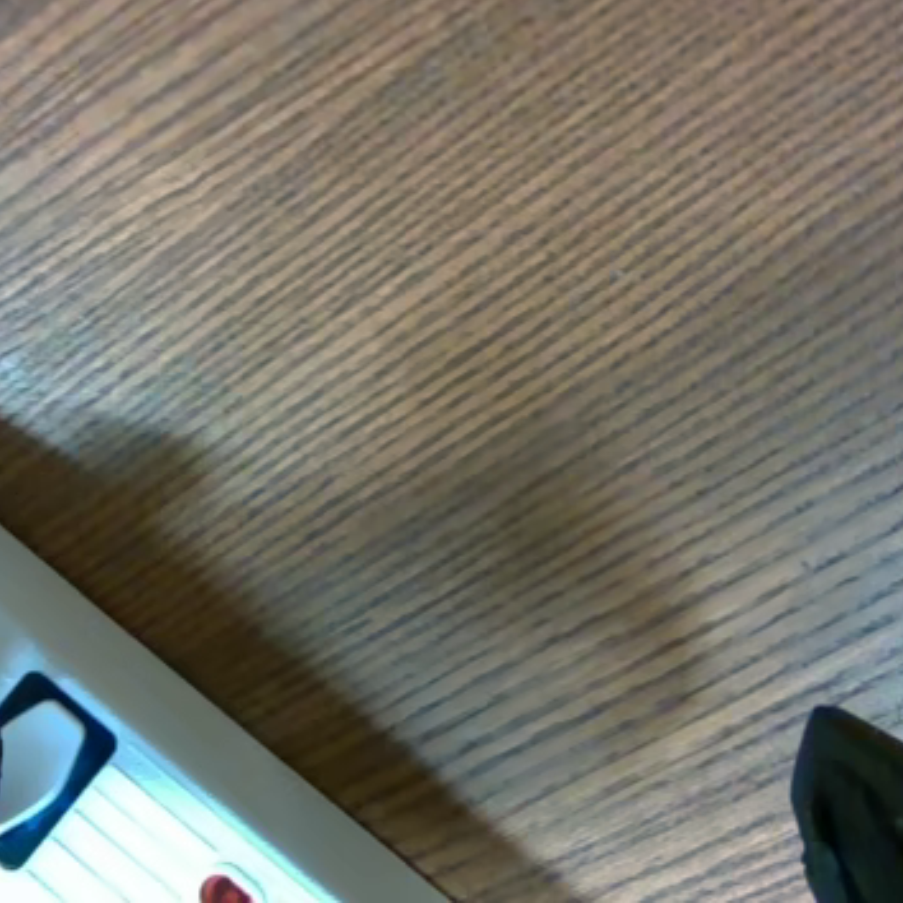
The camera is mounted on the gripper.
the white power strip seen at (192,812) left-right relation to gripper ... Left.
